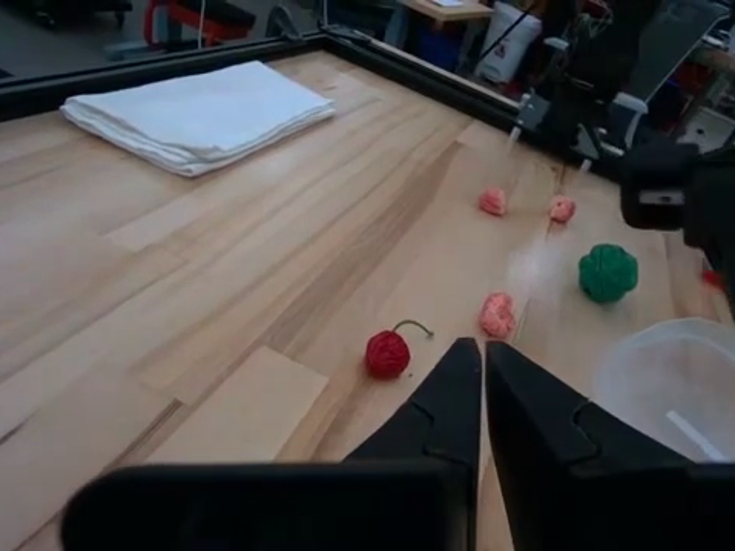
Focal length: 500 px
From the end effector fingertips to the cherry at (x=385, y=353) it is 17.6 cm.
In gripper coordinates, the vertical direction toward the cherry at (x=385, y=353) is down.
